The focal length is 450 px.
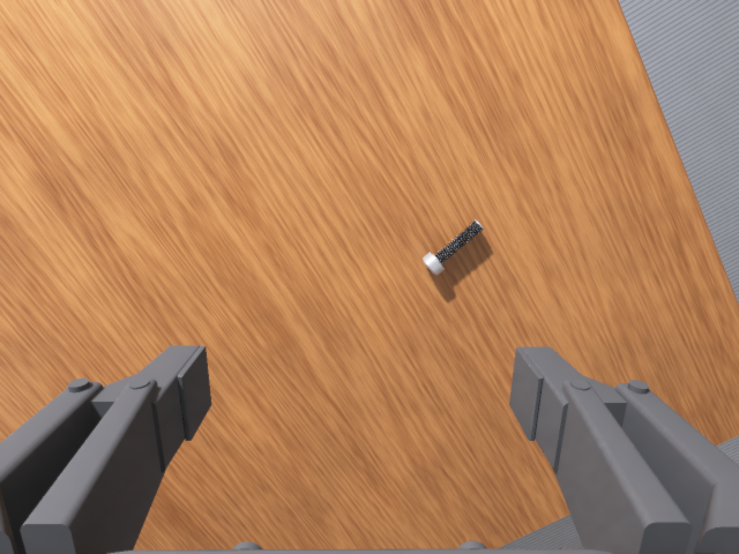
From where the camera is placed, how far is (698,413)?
34.4 centimetres

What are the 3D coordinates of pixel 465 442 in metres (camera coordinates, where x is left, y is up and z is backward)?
(-0.075, -0.129, -0.349)

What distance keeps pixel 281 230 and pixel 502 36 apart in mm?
184

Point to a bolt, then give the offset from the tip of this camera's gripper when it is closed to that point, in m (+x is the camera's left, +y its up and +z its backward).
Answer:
(452,248), offset (-0.057, 0.051, -0.152)

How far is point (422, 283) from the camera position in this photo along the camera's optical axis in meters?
0.314

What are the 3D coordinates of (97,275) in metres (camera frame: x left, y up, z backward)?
(0.188, 0.001, -0.310)

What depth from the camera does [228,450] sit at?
34.9 cm

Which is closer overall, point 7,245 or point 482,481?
point 7,245

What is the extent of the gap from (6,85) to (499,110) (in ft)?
1.008

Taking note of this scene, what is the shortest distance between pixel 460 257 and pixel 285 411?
17.4cm

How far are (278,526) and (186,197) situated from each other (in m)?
0.272

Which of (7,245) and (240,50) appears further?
(7,245)

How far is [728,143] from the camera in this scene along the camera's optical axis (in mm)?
1207

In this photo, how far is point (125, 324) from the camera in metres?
0.320

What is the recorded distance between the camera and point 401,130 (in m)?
0.287

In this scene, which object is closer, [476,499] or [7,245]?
[7,245]

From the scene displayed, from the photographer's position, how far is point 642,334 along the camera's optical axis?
0.326 meters

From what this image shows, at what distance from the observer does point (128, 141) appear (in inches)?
11.29
